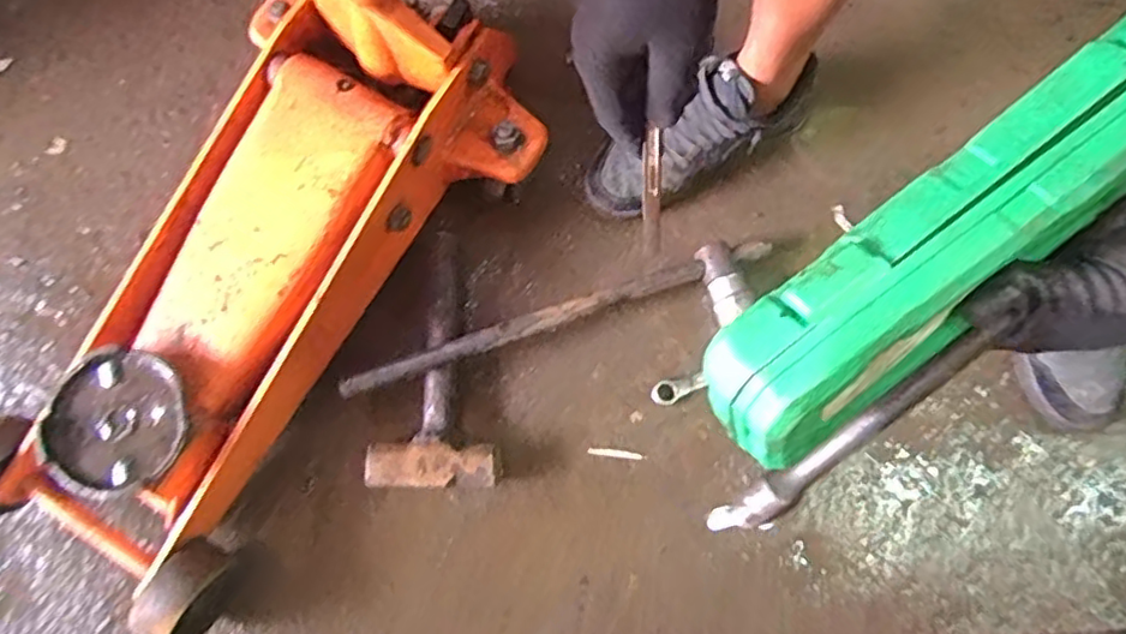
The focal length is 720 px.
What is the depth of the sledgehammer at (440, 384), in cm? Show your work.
Edge pixels: (442, 231), (440, 489)
True span across the line of sight ≈ 26.0 cm
Span in the image = √((442 − 440)² + (489 − 231)²) = 258 px
Distance = focal length × true span ÷ span in the image = 720 × 26.0 ÷ 258 = 72.6 cm
